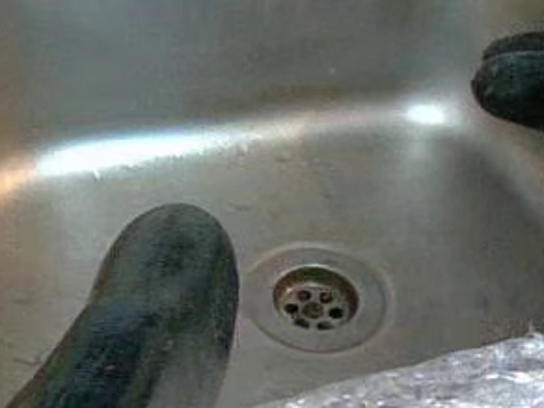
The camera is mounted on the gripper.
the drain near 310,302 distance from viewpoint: 436 mm
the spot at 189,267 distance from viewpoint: 93 mm
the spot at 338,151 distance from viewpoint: 526 mm
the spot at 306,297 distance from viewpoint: 438 mm
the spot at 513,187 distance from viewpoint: 506 mm
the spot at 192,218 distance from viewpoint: 106 mm
